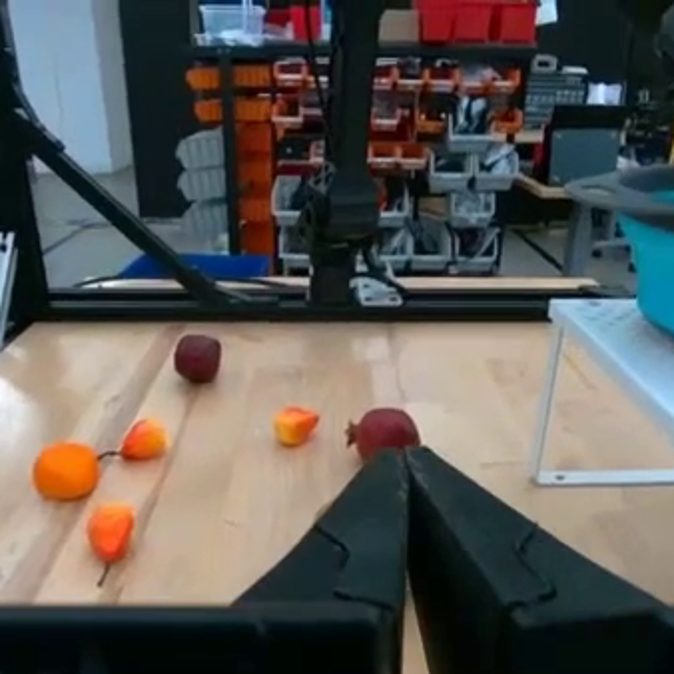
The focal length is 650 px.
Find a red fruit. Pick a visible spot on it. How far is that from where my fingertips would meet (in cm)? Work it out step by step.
Where the fingertips would meet: at (400, 474), depth ≈ 10.9 cm
Red fruit: at (383, 429), depth ≈ 47.3 cm
Forward = object depth − fingertip depth = 47.3 − 10.9 = 36.4 cm
Right of the fingertips ≈ 2.3 cm
Down from the fingertips ≈ 3.0 cm
Straight-line distance = √(forward² + right² + down²) = √(36.4² + 2.3² + 3.0²) = 36.6 cm
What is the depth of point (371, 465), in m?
0.096
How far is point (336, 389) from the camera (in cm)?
61.1
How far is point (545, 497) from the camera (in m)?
0.456
